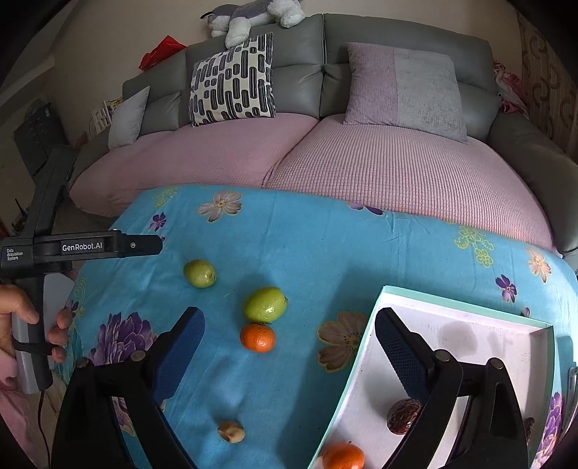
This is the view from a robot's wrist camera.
Operator: So how far is the spot at pixel <439, 182> from the spot at pixel <306, 125>?
A: 55.3 cm
B: 30.1 cm
Robot: A
Operator: So how far is the spot at pixel <400, 230> from the spot at pixel <314, 384>?
A: 42.8 cm
B: 23.9 cm
C: 13.3 cm
Robot: B
Operator: So how far is the spot at pixel <242, 382> from the spot at pixel <383, 109>?
A: 72.0 cm
B: 153.1 cm
C: 105.0 cm
D: 49.3 cm
Robot: A
Operator: Which is farther away in this picture, the spot at pixel <314, 384> or the spot at pixel <422, 204>?
A: the spot at pixel <314, 384>
B: the spot at pixel <422, 204>
Robot: B
Operator: Please tell me the depth of the spot at pixel <242, 382> as seen from the camera.
A: 19.7 cm
B: 4.3 cm
C: 9.2 cm
D: 2.0 cm
Robot: A
Operator: Compare the depth of the spot at pixel <306, 125> and the spot at pixel <400, 230>; which is closer to the camera?
A: the spot at pixel <400, 230>
B: the spot at pixel <306, 125>
Robot: A
